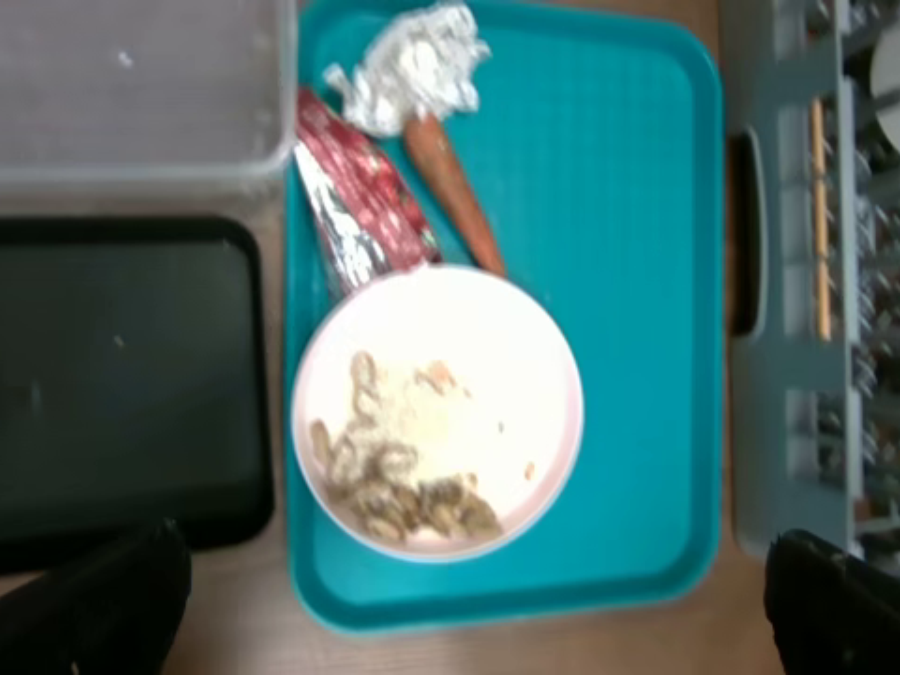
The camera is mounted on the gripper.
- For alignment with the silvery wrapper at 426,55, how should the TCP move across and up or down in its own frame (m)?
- 0.033 m to the left; 0.065 m up.
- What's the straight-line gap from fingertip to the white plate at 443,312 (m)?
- 0.307 m.
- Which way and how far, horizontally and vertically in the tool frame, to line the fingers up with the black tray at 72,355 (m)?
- 0.237 m to the left; 0.091 m down.
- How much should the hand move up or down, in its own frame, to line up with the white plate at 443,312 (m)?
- 0.087 m down.
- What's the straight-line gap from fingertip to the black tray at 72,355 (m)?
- 0.349 m.
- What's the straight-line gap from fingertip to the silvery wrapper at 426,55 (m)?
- 0.343 m.
